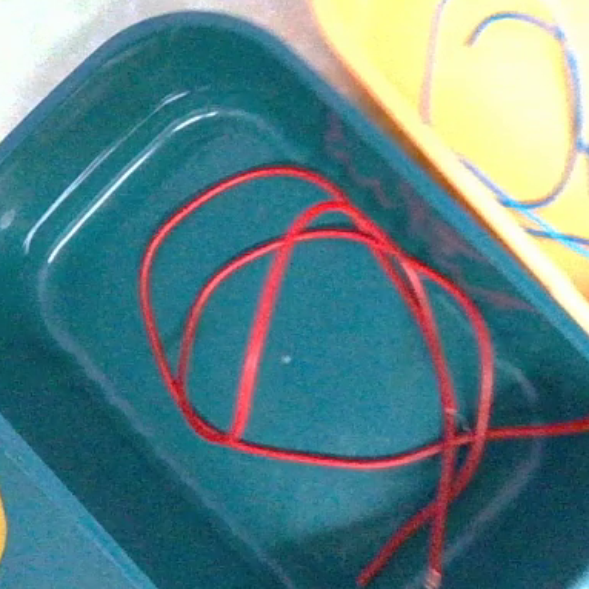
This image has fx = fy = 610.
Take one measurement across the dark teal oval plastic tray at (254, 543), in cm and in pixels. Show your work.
True span ≈ 16.2 cm
Edge pixels: (113, 541), (454, 203)
Span in pixels = √((454 − 113)² + (541 − 203)²) = 480 px
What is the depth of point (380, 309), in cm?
26.0
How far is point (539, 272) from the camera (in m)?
0.20
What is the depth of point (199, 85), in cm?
24.4
